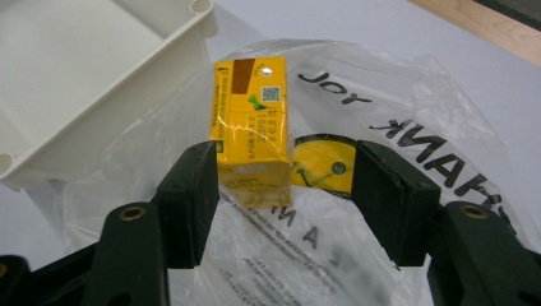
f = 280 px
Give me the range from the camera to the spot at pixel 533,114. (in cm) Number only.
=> 24.4
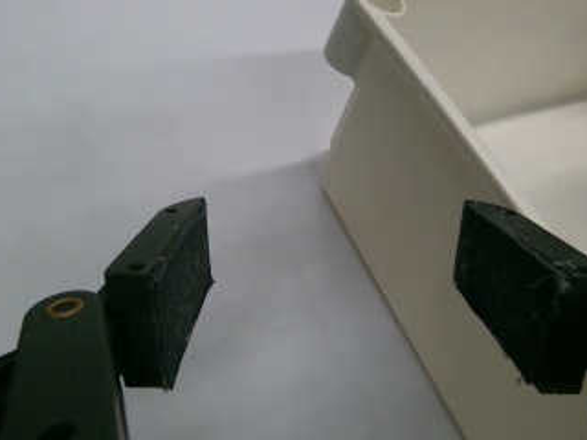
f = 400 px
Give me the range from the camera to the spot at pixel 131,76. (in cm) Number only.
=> 18.7
